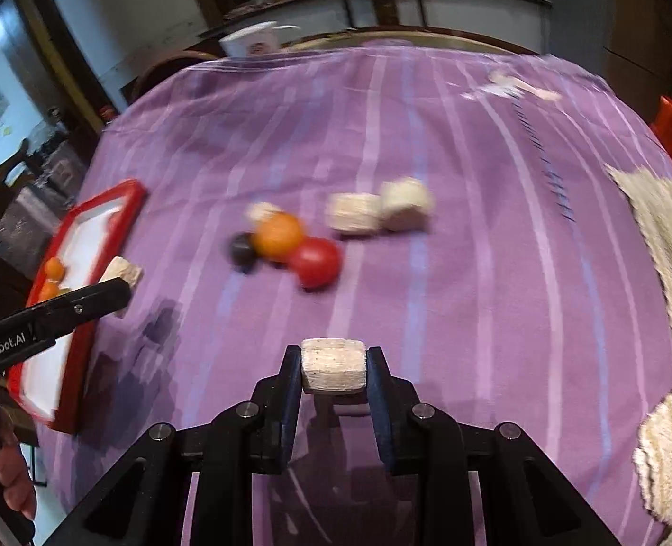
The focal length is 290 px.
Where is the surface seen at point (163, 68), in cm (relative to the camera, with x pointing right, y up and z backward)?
(-99.5, 119.5, -115.1)

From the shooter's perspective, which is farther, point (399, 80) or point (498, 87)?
point (399, 80)

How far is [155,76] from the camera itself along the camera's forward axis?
1.177m

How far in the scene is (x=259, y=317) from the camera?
18.2 centimetres

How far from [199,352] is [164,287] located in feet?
0.251

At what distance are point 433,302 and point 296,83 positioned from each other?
15.07 inches

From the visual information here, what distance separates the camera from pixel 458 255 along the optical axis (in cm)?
17.5

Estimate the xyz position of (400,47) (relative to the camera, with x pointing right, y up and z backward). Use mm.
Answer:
(117, 403, -393)

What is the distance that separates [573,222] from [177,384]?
313 millimetres

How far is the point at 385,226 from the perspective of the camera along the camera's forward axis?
18.8 cm

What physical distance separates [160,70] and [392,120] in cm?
173.7

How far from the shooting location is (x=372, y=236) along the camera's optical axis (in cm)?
19.7

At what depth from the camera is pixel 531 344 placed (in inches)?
5.38

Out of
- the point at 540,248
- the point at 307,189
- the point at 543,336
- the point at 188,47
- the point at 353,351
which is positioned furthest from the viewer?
the point at 188,47

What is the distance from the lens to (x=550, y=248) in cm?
16.0

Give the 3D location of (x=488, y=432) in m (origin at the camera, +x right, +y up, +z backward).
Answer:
(0.043, -0.045, -0.065)

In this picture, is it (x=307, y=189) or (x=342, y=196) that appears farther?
(x=307, y=189)

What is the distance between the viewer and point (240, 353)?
6.77 inches

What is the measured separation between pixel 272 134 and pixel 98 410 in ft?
1.090

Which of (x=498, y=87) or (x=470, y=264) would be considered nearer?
(x=470, y=264)

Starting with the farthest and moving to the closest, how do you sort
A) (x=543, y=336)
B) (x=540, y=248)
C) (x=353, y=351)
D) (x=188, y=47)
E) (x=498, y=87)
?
(x=188, y=47) > (x=498, y=87) > (x=540, y=248) > (x=543, y=336) > (x=353, y=351)

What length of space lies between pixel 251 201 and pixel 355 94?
181 millimetres

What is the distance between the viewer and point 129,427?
154mm
